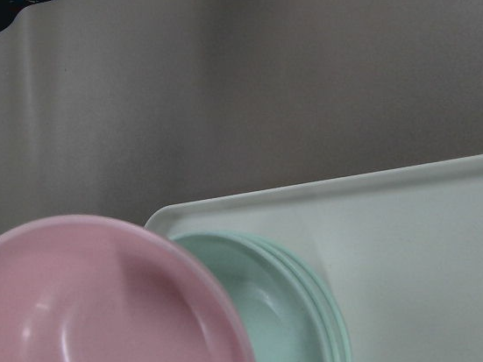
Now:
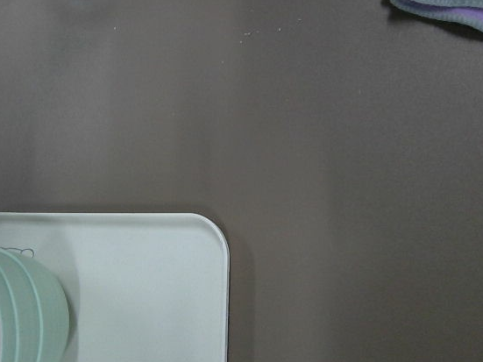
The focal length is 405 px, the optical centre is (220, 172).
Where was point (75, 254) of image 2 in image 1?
[313, 241]
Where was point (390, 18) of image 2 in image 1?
out of view
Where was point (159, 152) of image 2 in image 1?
[428, 84]
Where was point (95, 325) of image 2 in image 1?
[372, 335]
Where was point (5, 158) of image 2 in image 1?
[173, 140]
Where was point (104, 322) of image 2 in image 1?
[388, 330]
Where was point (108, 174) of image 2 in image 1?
[345, 129]
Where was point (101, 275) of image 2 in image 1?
[365, 263]
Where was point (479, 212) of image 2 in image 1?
out of view
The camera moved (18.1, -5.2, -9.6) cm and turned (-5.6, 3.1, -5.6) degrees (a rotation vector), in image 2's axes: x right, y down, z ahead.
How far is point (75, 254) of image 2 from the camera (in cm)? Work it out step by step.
Same point in image 1: (313, 241)
Lens distortion: small
Corrected for the turn = (313, 241) rotated by (5.6, -3.1, 5.6) degrees = (284, 208)
Shift in x = 284 - 75 = 209 px
Pixels from centre = 284 - 220 = 64 px
Depth = (focal length · move right - pixels from centre · move ahead) / shift = (405 · 18.1 - 64 · (-9.6)) / 209 = (7330.5 - (-614.4)) / 209 = 7944.9 / 209 = 38.0 cm
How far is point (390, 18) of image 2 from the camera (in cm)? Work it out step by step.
Same point in image 1: out of view, so can't triangulate
Depth by eye ≈ 28.8 cm
